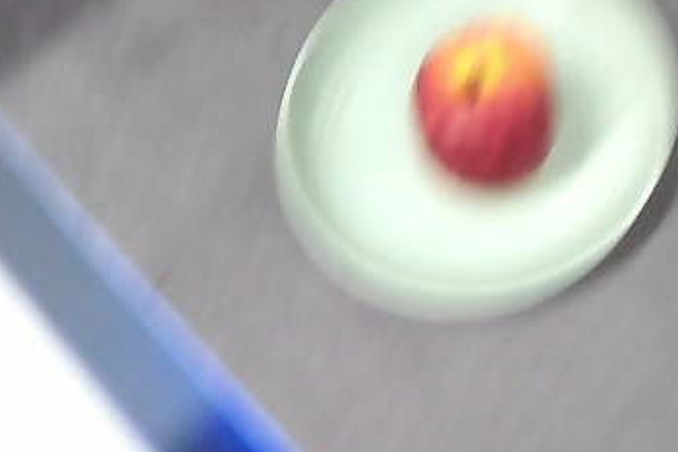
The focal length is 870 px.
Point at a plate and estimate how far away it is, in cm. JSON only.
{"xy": [377, 205], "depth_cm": 46.4}
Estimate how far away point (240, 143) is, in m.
0.490
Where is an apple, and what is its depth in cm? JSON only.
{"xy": [483, 99], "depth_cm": 39.6}
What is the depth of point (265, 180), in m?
0.481
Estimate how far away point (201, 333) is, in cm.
45.9
